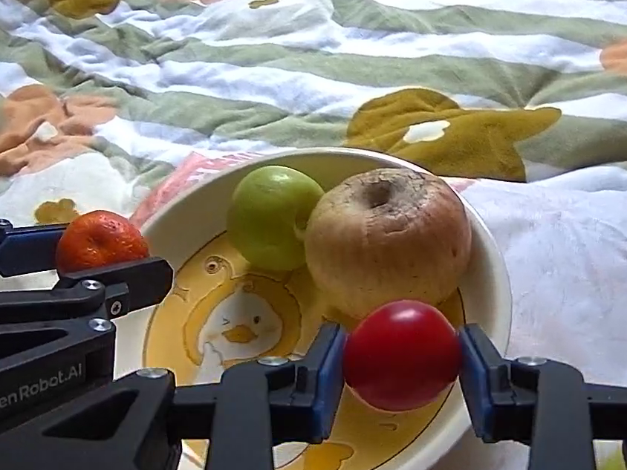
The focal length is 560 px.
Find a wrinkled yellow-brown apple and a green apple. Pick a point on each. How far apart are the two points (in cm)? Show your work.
Wrinkled yellow-brown apple: pixel (391, 243), depth: about 21.6 cm
Green apple: pixel (273, 225), depth: about 25.8 cm
Gap across the image: about 5.7 cm
Depth gap = 25.8 - 21.6 = 4.2 cm
Distance = sqrt(gap across the image^2 + depth gap^2) = sqrt(5.7^2 + 4.2^2) = 7.1 cm
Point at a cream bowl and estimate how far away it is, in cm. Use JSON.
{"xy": [492, 269], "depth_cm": 23.8}
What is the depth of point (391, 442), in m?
0.215
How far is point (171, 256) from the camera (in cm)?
28.4
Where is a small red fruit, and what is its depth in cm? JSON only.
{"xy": [403, 355], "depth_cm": 12.7}
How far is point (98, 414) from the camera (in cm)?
7.6
